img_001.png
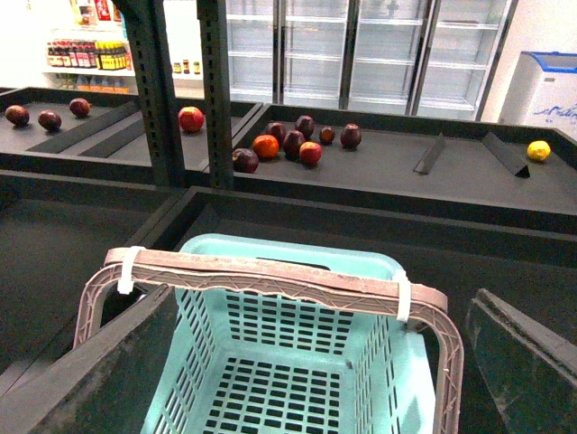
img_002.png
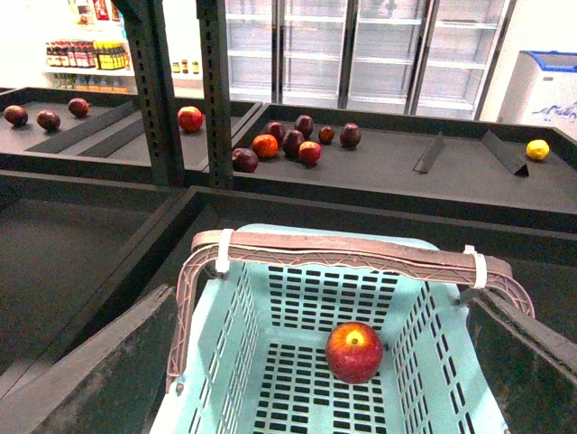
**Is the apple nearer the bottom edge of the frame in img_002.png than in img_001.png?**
yes

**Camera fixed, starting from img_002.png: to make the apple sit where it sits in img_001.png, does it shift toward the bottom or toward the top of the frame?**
toward the top

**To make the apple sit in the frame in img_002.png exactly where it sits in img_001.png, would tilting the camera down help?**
yes

